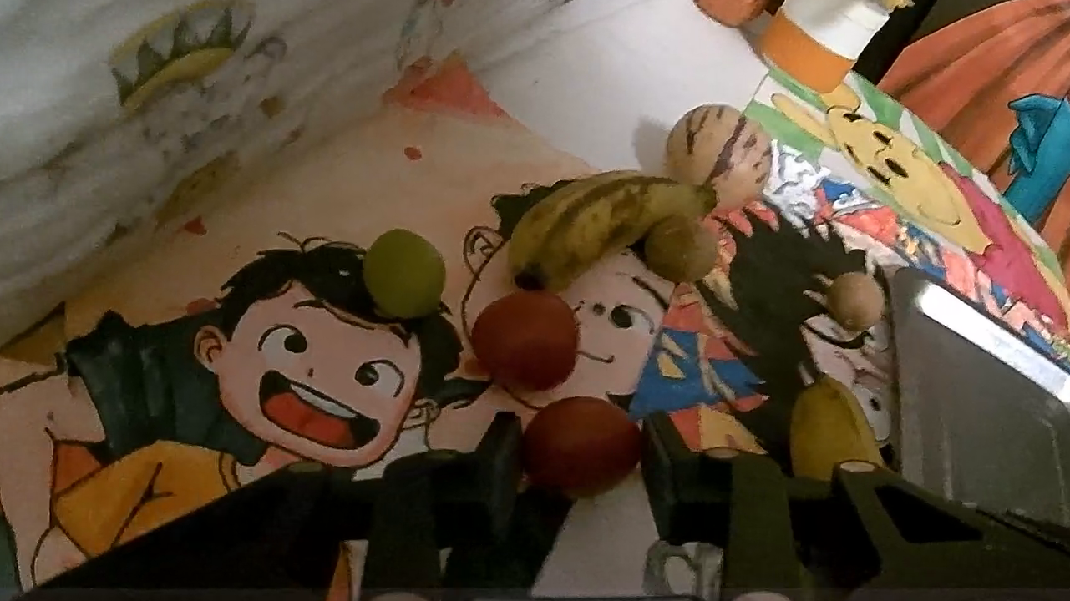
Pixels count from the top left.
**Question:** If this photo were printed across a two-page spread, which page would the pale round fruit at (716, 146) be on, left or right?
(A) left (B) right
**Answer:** B

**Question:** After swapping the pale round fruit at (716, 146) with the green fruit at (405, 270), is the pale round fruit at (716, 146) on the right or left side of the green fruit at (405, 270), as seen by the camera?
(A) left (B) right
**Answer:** A

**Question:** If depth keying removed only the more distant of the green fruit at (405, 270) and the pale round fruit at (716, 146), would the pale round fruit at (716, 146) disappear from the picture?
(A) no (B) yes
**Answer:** B

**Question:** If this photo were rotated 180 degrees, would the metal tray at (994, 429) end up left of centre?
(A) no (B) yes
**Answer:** B

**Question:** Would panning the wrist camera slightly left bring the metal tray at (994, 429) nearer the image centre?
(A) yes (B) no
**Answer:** B

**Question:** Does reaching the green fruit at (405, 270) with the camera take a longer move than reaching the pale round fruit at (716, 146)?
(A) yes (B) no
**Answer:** B

